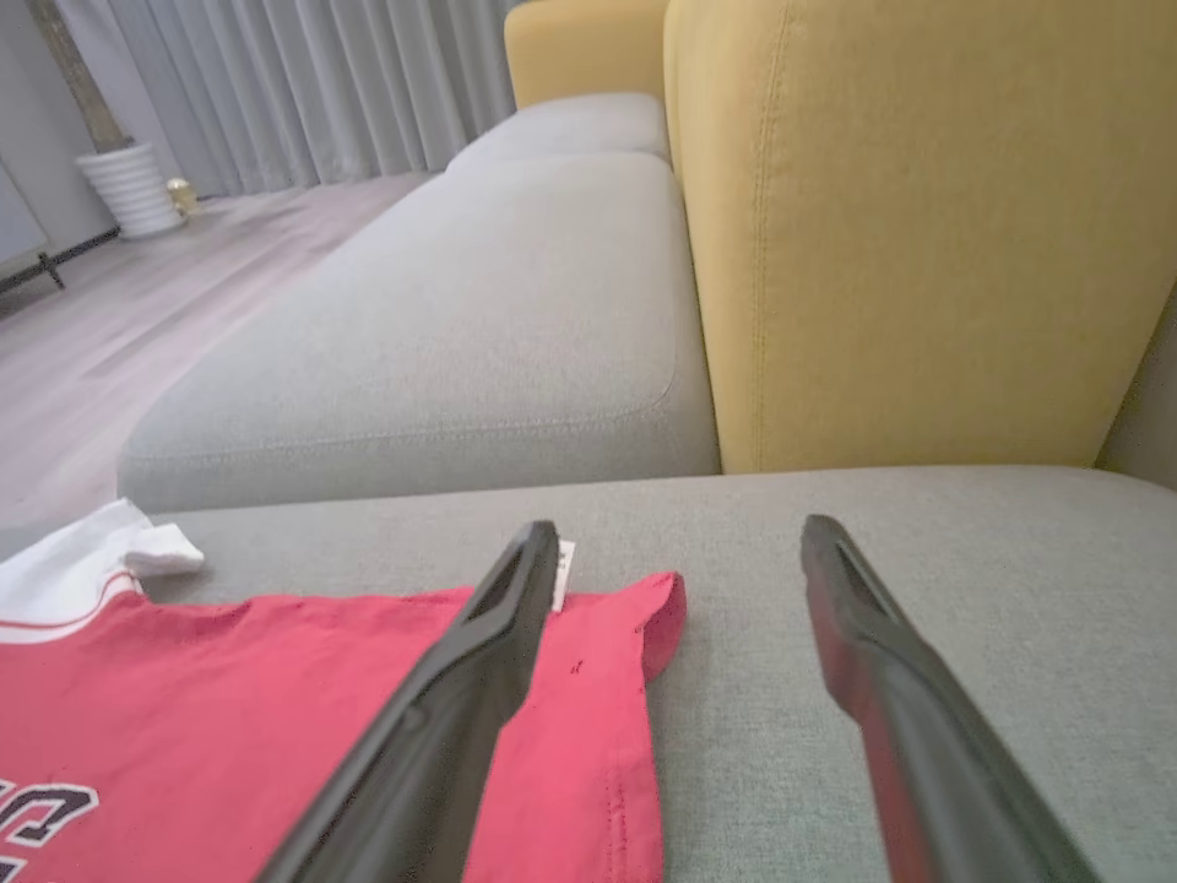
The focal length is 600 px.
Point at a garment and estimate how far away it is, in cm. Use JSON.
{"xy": [117, 752], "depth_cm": 23.3}
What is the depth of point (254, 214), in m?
2.87
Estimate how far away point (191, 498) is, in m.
0.52
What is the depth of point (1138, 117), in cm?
32.0
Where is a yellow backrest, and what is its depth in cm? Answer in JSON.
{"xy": [950, 151], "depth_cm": 33.2}
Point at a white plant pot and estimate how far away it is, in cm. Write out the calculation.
Pixel: (123, 173)
Edge pixels: (106, 201), (163, 176)
Size in pixels = √((163 − 106)² + (201 − 176)²) = 62 px
Real size ≈ 26.7 cm
Distance = focal length × real size ÷ size in pixels = 600 × 26.7 ÷ 62 = 258.4 cm
